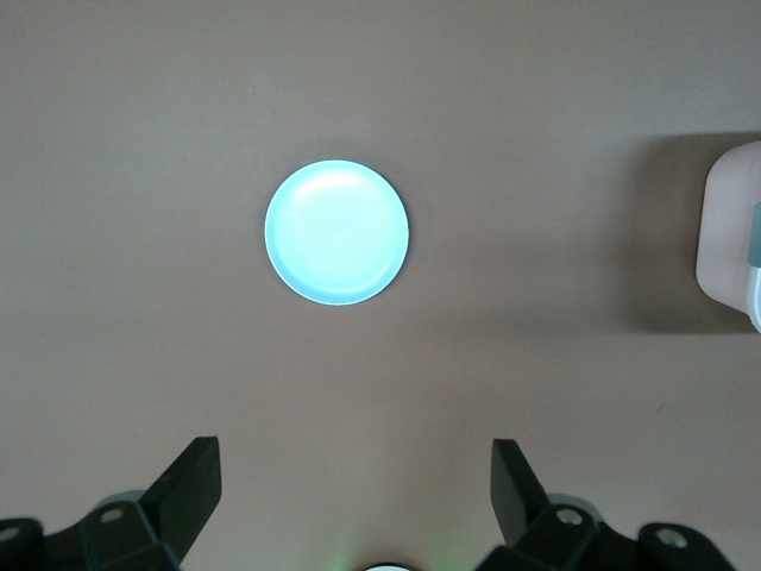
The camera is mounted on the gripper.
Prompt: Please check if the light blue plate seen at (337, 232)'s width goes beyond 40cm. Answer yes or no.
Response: No.

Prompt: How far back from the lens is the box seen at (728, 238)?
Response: 0.513m.

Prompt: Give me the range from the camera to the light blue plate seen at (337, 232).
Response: 0.602m.

